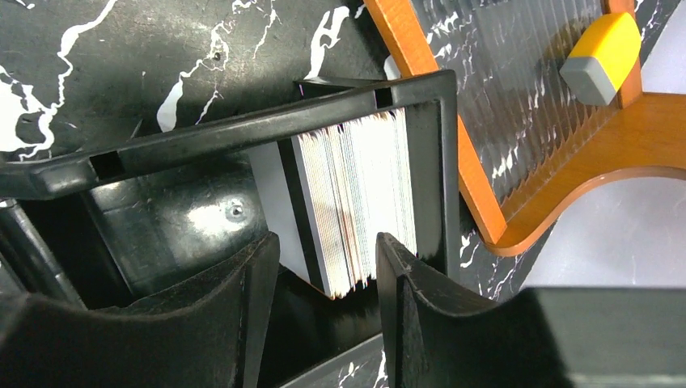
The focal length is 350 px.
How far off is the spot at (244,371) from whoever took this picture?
95 millimetres
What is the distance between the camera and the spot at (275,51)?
179 millimetres
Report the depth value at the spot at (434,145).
150 millimetres
